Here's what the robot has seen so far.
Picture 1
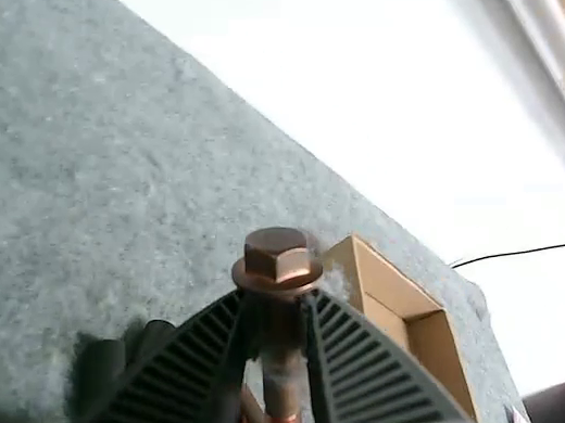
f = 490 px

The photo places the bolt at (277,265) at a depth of 11.3 centimeters.
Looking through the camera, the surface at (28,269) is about 21.4 centimeters away.
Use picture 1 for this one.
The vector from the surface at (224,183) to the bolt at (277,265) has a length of 27.6 centimeters.
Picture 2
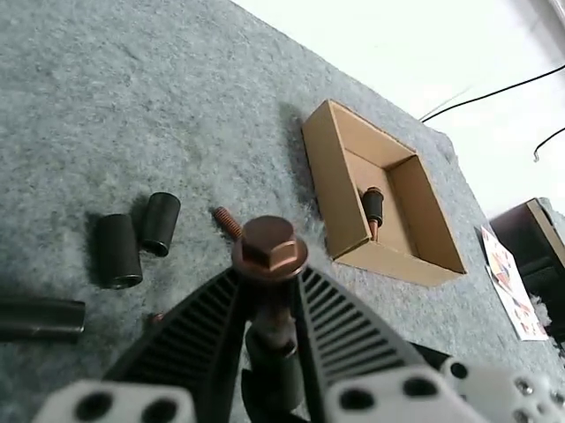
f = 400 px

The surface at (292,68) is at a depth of 45.7 centimeters.
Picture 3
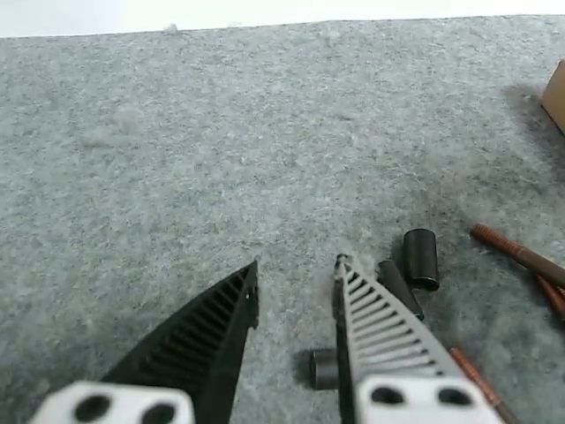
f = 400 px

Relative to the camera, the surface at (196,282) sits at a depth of 21.8 centimeters.
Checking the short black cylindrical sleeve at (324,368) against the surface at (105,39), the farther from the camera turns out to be the surface at (105,39).
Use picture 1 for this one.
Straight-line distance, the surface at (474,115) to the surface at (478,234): 22.4 centimeters.
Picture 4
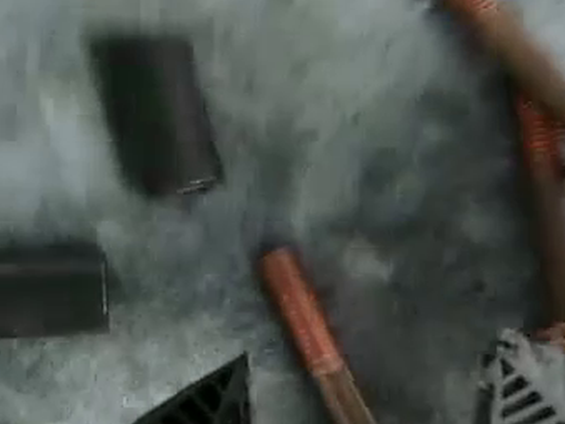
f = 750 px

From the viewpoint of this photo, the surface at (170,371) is 17.6 centimeters away.
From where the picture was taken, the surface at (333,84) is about 19.8 centimeters away.
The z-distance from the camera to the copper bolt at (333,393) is 17.6 centimeters.
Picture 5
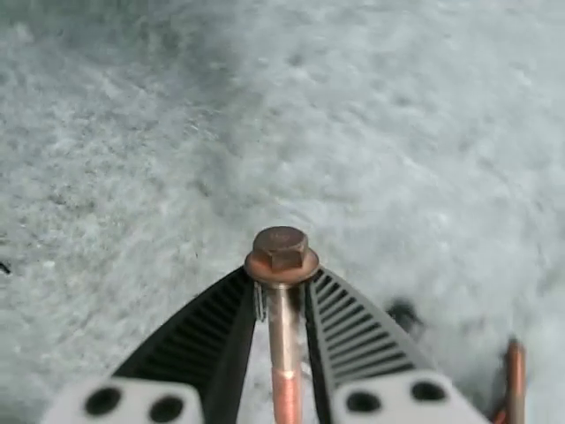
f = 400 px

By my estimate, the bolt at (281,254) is 11.0 centimeters from the camera.
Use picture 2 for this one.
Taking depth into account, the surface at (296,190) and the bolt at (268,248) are 22.9 centimeters apart.
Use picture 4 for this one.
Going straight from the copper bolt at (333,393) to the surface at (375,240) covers 4.1 centimeters.
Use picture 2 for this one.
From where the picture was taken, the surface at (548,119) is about 81.0 centimeters away.
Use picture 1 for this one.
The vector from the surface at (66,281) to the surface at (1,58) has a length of 13.8 centimeters.
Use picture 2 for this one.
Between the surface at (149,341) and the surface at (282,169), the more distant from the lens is the surface at (282,169).
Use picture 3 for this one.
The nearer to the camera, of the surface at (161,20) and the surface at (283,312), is the surface at (283,312).
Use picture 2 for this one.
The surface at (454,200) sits 60.4 centimeters from the camera.
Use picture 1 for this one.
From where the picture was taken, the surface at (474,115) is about 56.4 centimeters away.
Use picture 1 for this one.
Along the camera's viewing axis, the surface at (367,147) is 57.7 centimeters out.
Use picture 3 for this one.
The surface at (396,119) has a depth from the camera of 31.8 centimeters.
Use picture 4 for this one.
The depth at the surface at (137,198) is 18.1 centimeters.
